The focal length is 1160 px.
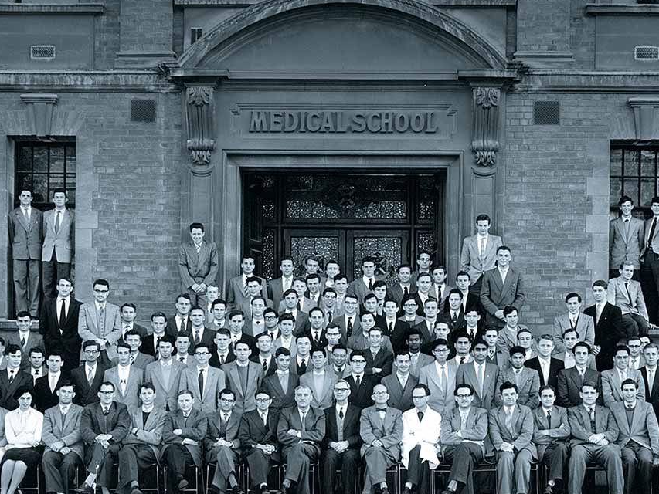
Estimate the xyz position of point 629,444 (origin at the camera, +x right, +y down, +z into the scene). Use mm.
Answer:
(3303, 2184, 12738)

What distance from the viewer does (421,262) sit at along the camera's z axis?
15.3m

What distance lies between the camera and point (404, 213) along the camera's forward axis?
17846mm

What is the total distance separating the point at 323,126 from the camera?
1655 cm

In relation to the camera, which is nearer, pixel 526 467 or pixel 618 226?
pixel 526 467

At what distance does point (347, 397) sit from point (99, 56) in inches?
268

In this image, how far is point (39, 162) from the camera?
17.1 meters

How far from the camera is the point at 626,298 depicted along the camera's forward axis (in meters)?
15.2

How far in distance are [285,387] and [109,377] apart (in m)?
2.07

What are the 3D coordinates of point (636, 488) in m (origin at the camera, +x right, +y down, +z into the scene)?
(3.40, 2.69, 12.81)

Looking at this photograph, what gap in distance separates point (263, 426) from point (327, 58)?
592cm

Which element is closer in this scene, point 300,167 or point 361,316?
point 361,316

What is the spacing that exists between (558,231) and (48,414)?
7506 mm

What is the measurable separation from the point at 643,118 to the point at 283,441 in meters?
7.26

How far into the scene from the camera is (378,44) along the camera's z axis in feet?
54.1

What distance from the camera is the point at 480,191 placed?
16377 mm

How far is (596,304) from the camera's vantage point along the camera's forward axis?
14.6 m

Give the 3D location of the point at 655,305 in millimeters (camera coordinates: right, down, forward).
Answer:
(4551, 814, 16139)

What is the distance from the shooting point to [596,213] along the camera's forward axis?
16395mm

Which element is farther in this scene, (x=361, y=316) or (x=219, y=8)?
(x=219, y=8)

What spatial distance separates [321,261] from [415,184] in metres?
1.86
